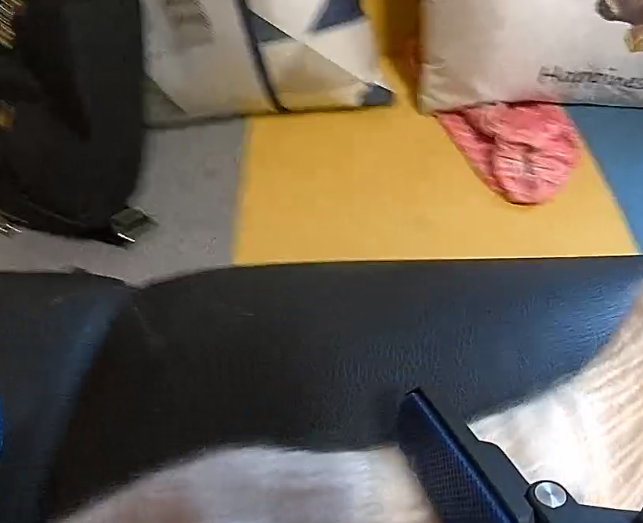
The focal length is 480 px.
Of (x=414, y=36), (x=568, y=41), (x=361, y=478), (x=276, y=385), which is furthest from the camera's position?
(x=414, y=36)

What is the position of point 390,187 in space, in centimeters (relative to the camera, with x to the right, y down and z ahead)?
(6.7, -6.9, 45.7)

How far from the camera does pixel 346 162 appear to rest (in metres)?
0.485

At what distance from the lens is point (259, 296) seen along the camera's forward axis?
0.168m

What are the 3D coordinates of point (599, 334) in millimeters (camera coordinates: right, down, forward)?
(96, 24, 142)

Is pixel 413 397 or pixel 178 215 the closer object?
pixel 413 397

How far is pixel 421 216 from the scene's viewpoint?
1.420 feet

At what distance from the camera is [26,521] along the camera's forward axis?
0.123m

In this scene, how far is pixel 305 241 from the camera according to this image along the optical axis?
0.429 m

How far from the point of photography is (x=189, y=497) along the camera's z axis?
0.332ft

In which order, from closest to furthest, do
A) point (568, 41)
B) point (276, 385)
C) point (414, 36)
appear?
1. point (276, 385)
2. point (568, 41)
3. point (414, 36)

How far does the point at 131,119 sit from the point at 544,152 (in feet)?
1.367

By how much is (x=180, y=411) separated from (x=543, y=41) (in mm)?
484

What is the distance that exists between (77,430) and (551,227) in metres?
0.407

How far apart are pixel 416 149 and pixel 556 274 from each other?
13.49 inches

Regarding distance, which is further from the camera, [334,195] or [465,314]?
[334,195]

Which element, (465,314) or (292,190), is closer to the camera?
(465,314)

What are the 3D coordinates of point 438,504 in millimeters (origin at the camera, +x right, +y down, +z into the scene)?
(28, 52, 95)

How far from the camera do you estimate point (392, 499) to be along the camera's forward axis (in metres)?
0.103

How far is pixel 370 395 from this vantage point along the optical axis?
0.137 meters

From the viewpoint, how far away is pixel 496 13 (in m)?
0.424

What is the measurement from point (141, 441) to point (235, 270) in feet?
0.245

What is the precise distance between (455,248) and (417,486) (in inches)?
12.69
